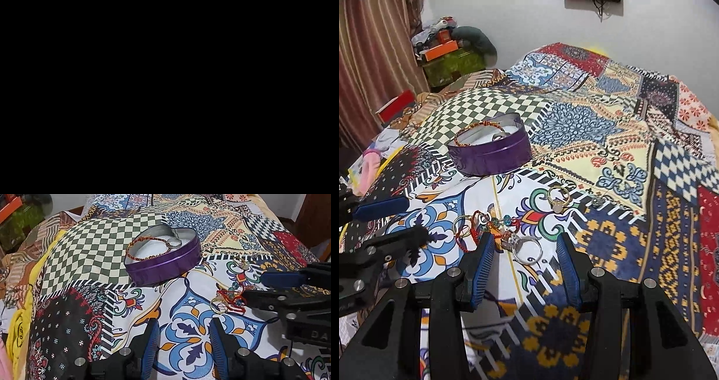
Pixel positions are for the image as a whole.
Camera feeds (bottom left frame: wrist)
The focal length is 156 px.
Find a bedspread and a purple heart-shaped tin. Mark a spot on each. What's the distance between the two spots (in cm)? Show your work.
Bedspread: at (88, 251), depth ≈ 22.2 cm
Purple heart-shaped tin: at (163, 266), depth ≈ 17.7 cm
Gap in the image plane ≈ 14.1 cm
Depth gap = 22.2 − 17.7 = 4.5 cm
Total distance = √(gap in the image plane² + depth gap²) = √(14.1² + 4.5²) = 14.8 cm
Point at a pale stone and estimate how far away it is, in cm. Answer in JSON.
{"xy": [241, 264], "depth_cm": 20.1}
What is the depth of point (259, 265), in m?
0.204
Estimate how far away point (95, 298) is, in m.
0.167
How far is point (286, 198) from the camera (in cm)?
151.3
